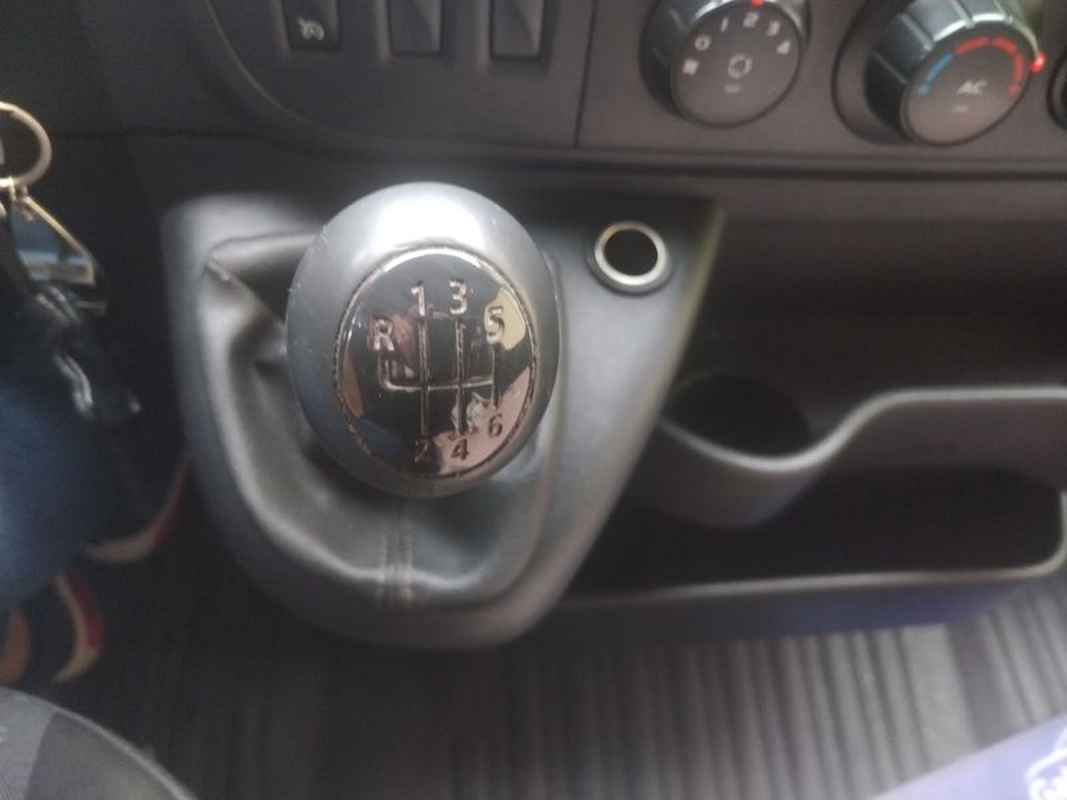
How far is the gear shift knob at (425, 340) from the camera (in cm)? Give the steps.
Edges: (423, 182), (423, 496)
Physical size ≈ 6.7 cm
Size in pixels = 496 - 182 = 314 px
Focal length ≈ 800 px
Depth = focal length * physical size / size in pixels = 800 * 6.7 / 314 = 17.1 cm
